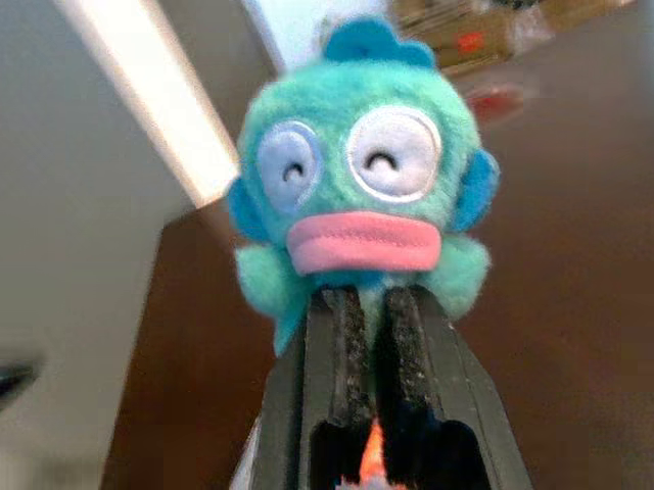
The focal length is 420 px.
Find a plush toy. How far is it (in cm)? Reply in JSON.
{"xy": [369, 174], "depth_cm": 9.1}
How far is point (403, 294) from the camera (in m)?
0.087
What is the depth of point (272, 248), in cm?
10.8
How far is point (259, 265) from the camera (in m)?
0.106
